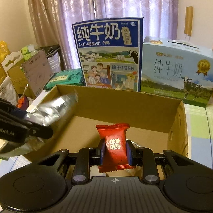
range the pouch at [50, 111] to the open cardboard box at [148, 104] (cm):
21
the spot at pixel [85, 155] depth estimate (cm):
8
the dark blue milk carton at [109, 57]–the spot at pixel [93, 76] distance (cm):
11
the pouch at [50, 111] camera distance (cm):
16
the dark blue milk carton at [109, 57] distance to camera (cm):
39
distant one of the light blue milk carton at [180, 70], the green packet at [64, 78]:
green packet
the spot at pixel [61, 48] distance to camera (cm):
138
